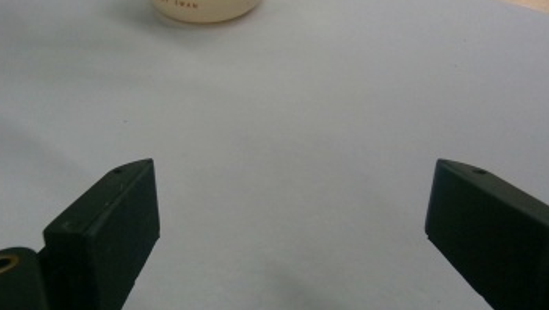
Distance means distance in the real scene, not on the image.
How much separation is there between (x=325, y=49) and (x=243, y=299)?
19.1 cm

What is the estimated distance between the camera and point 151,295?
0.14m

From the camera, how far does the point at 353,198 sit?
18.0 cm

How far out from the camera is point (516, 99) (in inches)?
9.26

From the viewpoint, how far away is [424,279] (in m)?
0.15

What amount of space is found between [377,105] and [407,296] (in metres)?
0.12

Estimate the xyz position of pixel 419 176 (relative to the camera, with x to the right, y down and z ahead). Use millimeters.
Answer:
(80, 12, 191)

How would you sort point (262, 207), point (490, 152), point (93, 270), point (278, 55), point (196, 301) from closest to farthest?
point (93, 270)
point (196, 301)
point (262, 207)
point (490, 152)
point (278, 55)

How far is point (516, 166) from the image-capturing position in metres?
0.20

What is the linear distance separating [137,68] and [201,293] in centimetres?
16.7

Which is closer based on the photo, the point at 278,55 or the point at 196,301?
the point at 196,301

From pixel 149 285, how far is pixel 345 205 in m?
0.10

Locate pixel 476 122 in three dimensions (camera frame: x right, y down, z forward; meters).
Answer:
(0.126, -0.020, 0.219)

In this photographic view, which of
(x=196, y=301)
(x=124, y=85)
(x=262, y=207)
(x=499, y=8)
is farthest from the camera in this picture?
(x=499, y=8)

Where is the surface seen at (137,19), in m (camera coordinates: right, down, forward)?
(-0.113, -0.112, 0.278)

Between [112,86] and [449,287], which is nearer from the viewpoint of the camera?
[449,287]

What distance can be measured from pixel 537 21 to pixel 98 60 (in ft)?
1.17

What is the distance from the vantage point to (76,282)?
63 mm

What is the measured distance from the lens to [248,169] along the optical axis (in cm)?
18.7

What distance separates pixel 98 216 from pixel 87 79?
19.7cm

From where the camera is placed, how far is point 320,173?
0.619 ft

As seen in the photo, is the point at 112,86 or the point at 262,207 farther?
the point at 112,86

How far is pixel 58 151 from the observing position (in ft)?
0.62
